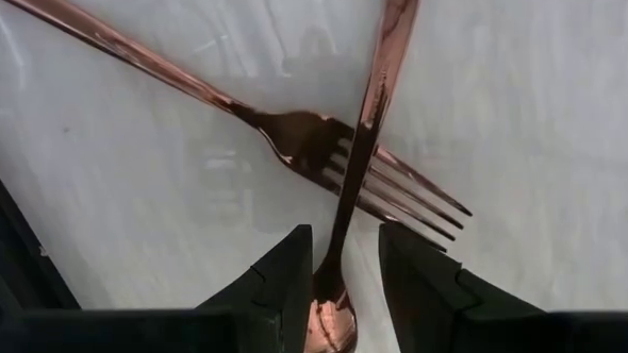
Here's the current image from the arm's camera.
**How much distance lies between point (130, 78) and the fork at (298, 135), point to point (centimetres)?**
It's about 6 centimetres.

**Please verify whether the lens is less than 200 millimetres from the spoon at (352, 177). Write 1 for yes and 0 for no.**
1

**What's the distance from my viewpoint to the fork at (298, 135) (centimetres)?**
Around 12 centimetres.

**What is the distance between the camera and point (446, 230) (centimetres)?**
13 centimetres from the camera.

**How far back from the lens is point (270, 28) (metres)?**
Estimated at 0.11 metres.

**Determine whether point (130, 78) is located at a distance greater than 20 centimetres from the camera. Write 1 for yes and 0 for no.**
0

